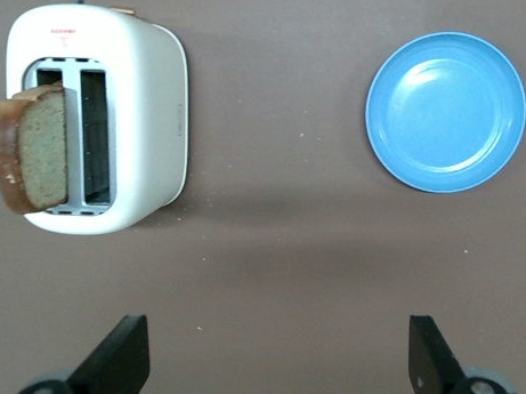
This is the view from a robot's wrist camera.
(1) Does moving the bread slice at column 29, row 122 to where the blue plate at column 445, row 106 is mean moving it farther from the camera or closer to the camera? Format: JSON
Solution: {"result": "farther"}
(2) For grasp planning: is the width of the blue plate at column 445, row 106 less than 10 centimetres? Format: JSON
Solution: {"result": false}
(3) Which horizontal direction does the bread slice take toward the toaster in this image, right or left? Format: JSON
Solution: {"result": "right"}
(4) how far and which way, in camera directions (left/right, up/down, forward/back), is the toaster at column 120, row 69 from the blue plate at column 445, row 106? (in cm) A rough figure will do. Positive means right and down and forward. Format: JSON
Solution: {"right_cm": -35, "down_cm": -2, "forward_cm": -15}
